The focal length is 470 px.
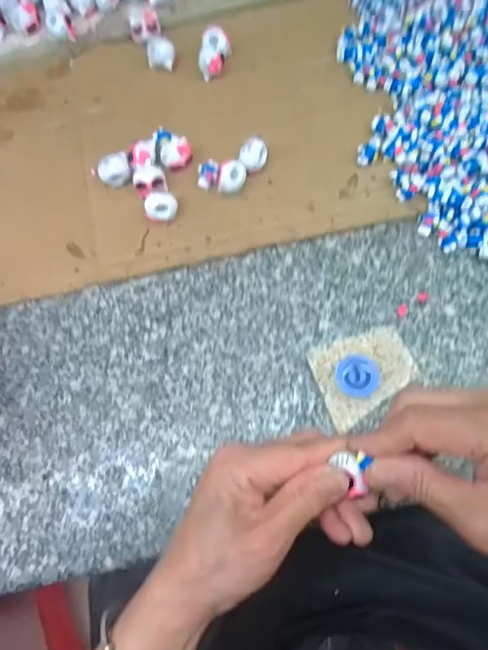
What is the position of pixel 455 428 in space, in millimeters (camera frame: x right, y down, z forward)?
(94, 46, 209)

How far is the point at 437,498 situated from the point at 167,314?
0.759ft

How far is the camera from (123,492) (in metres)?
0.331

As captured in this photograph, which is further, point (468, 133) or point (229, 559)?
point (468, 133)

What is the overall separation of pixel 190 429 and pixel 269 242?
160mm

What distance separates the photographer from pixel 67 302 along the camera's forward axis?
14.74 inches

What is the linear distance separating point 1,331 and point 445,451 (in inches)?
12.99

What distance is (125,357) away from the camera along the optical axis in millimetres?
360

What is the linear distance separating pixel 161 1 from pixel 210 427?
0.382 meters

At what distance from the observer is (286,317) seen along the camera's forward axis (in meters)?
0.365

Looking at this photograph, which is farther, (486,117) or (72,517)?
(486,117)

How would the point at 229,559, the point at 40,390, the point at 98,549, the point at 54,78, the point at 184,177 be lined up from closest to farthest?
the point at 229,559, the point at 98,549, the point at 40,390, the point at 184,177, the point at 54,78

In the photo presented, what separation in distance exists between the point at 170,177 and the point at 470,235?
9.67 inches

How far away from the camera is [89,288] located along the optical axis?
374 mm

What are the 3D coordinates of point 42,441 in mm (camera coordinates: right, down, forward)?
(-149, 86, 345)

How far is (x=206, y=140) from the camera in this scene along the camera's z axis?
404 mm

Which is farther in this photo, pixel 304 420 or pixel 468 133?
pixel 468 133

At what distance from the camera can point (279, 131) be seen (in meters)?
0.410

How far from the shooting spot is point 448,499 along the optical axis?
21.3 cm

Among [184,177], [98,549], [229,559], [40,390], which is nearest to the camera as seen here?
[229,559]

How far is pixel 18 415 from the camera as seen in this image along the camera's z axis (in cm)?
34.9

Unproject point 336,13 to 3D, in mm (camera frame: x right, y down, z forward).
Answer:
(86, -289, 434)

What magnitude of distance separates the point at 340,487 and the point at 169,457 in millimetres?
146
